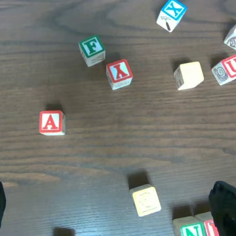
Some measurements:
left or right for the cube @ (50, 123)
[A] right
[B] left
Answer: B
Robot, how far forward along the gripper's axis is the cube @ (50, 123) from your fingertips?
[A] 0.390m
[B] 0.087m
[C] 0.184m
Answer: C
